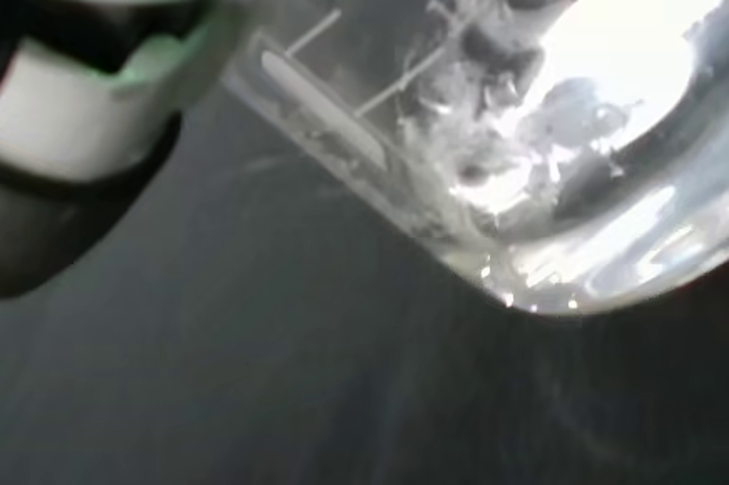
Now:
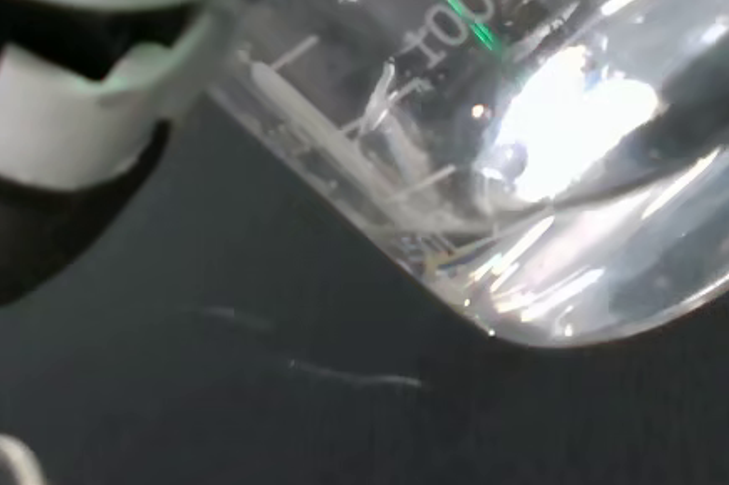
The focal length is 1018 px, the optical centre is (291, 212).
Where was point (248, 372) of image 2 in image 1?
[281, 224]
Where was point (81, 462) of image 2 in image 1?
[125, 395]
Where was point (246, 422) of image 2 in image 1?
[278, 287]
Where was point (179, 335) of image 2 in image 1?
[219, 211]
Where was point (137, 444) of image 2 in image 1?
[174, 355]
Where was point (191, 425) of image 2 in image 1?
[224, 313]
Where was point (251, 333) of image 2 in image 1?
[287, 177]
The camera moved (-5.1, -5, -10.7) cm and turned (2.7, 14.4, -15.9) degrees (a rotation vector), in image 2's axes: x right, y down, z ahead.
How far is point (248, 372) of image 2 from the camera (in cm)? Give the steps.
Match in image 1: (281, 224)
Lens distortion: small
Corrected for the turn = (281, 224) rotated by (-2.7, -14.4, 15.9) degrees = (12, 233)
Parallax in x = 12 - 248 = -236 px
Pixels from centre = 12 - 291 = -279 px
Depth = (focal length · move right - pixels from centre · move ahead) / parallax = (1018 · (-5.1) - (-279) · (-10.7)) / (-236) = (-5191.8 - 2985.3) / (-236) = -8177.1 / (-236) = 34.6 cm
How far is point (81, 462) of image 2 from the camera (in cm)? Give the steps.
Match in image 1: (125, 395)
Lens distortion: small
Corrected for the turn = (125, 395) rotated by (-2.7, -14.4, 15.9) degrees = (-212, 367)
Parallax in x = -212 - 81 = -293 px
Pixels from centre = -212 - 291 = -503 px
Depth = (focal length · move right - pixels from centre · move ahead) / parallax = (1018 · (-5.1) - (-503) · (-10.7)) / (-293) = (-5191.8 - 5382.1) / (-293) = -10573.9 / (-293) = 36.1 cm
